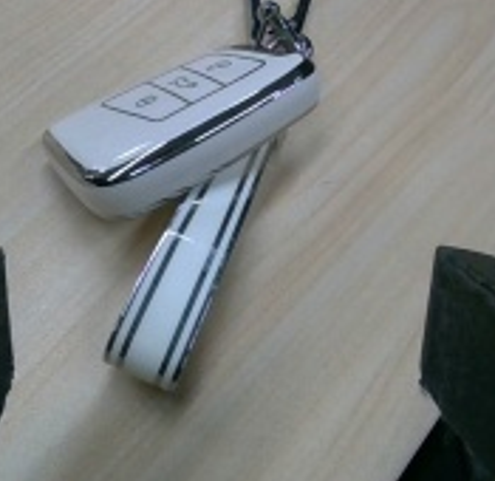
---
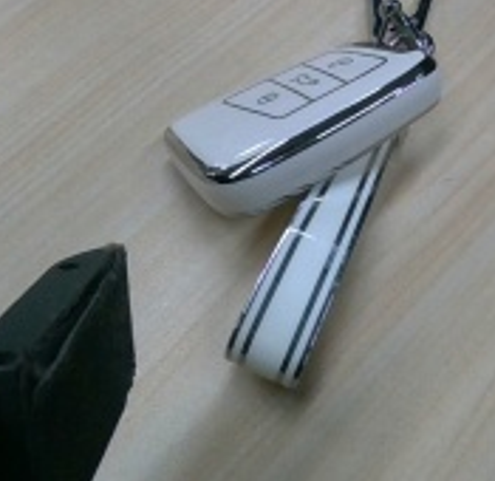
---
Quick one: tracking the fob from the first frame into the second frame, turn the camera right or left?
right

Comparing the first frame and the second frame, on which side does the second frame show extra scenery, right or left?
left

